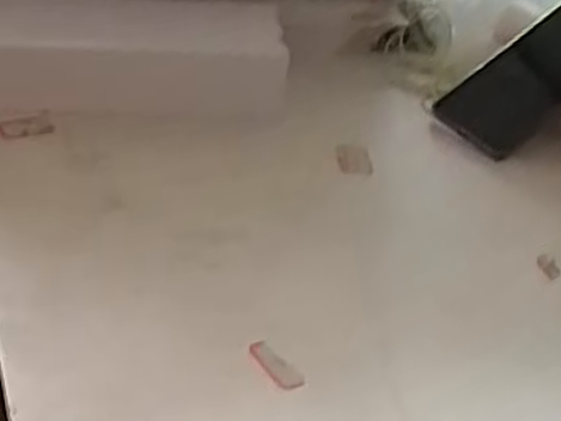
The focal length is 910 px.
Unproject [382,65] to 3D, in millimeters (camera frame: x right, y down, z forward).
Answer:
(82, -117, 740)

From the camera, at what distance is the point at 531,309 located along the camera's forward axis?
1.721ft

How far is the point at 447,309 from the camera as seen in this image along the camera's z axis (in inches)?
20.50

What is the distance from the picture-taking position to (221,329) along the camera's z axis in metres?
0.481

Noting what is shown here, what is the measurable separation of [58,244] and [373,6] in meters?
0.353

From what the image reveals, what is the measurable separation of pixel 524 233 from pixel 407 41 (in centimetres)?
23.8

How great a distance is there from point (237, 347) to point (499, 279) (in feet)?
0.558

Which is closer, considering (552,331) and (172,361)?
(172,361)

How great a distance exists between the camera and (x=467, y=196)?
61.2cm

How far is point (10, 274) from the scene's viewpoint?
0.495 metres

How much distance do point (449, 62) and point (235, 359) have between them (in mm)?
382

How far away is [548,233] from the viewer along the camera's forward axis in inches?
23.27

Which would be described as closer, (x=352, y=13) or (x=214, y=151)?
(x=214, y=151)

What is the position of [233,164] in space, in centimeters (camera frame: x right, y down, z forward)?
(-3.1, -3.0, 60.0)

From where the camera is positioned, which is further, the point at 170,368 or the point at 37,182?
the point at 37,182

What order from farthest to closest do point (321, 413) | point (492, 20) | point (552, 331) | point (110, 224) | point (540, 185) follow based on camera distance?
point (492, 20), point (540, 185), point (110, 224), point (552, 331), point (321, 413)

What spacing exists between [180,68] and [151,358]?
0.825ft

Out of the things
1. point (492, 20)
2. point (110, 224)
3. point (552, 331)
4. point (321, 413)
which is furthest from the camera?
point (492, 20)

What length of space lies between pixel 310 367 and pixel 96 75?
27.7 centimetres

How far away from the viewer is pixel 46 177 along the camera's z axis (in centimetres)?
59.1

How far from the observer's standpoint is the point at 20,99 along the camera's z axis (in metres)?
0.608

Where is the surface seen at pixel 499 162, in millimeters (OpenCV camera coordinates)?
(156, -34, 652)

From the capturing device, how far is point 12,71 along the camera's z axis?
0.601 metres
